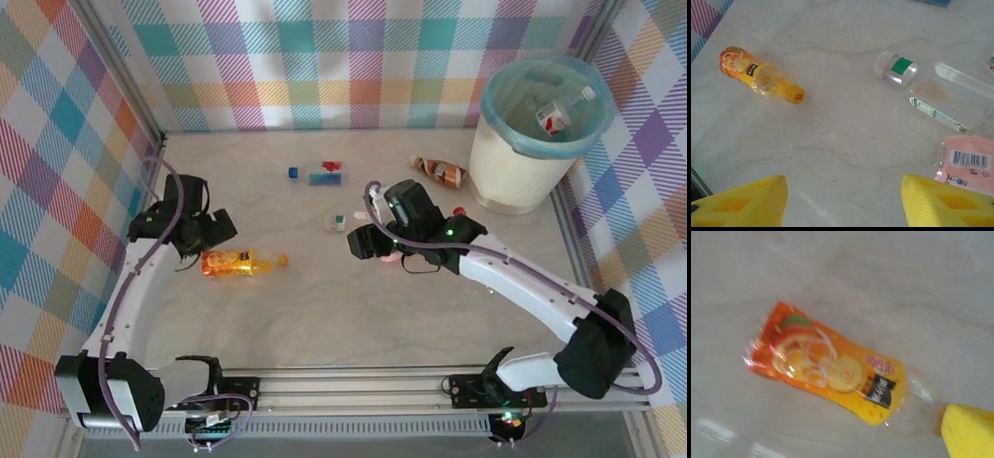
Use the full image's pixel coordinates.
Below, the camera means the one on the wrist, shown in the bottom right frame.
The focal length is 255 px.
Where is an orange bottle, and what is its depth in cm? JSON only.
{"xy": [826, 370], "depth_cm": 19.8}
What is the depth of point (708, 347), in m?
0.25
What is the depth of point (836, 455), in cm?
25.7
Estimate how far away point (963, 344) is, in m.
0.27
